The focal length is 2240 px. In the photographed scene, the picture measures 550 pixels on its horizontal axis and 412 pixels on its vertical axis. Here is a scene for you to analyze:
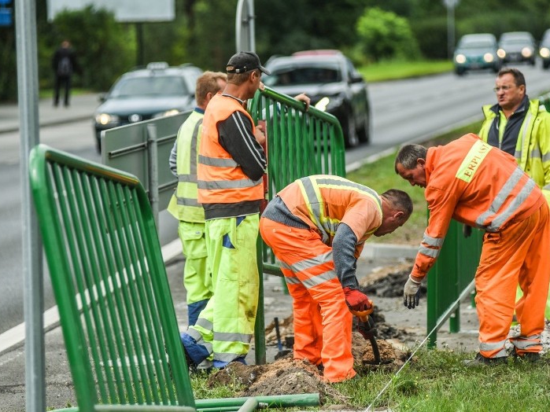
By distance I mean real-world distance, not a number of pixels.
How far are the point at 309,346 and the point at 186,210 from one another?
1.55 meters

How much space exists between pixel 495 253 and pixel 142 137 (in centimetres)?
295

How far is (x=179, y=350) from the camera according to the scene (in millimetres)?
8966

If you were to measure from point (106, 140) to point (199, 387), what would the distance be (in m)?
1.80

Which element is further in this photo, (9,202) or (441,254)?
(9,202)

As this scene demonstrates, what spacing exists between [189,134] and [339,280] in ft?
8.42

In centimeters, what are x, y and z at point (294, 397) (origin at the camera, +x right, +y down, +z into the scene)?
(9, 92, 1080)

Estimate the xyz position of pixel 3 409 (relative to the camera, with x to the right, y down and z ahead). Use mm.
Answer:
(-1475, 1105, 12212)

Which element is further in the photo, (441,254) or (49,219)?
(441,254)

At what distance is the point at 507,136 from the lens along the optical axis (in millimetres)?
14930

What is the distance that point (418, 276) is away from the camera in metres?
12.5

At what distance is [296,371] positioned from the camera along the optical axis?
11.6 m

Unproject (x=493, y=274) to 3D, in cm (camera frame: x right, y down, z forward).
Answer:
(125, 39, 1279)

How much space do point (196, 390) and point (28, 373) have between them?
4.55 meters

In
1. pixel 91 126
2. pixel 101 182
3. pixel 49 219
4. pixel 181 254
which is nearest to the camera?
pixel 49 219

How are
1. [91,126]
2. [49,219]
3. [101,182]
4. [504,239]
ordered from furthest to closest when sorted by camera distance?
[91,126]
[504,239]
[101,182]
[49,219]

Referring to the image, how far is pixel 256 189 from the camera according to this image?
12.9 m

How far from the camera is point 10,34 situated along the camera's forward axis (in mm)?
78729

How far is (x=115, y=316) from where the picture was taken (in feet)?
25.6

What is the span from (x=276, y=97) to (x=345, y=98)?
26.1 meters

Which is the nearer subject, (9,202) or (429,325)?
(429,325)

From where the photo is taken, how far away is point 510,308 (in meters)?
12.7

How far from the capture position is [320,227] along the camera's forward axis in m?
12.4
